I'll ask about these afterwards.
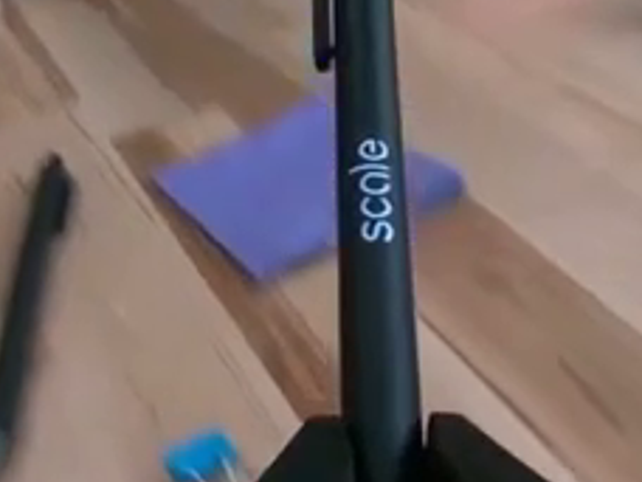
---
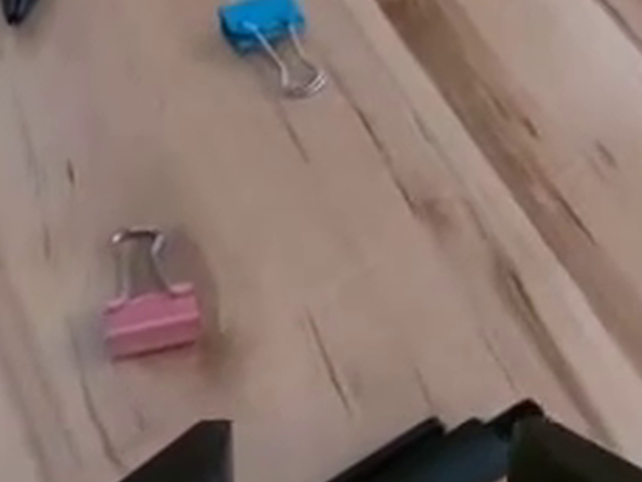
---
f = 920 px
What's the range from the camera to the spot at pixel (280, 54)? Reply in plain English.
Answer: The spot at pixel (280, 54) has a depth from the camera of 0.190 m.
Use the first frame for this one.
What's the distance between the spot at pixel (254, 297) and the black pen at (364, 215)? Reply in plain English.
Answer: The distance from the spot at pixel (254, 297) to the black pen at (364, 215) is 0.142 m.
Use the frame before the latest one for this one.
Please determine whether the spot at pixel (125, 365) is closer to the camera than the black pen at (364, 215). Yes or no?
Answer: No.
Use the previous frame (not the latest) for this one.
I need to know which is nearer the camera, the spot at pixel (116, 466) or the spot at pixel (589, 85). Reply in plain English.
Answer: Between the spot at pixel (116, 466) and the spot at pixel (589, 85), the one more in the foreground is the spot at pixel (116, 466).
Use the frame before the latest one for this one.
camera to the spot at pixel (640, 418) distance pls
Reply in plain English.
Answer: The photo places the spot at pixel (640, 418) at a depth of 0.211 m.
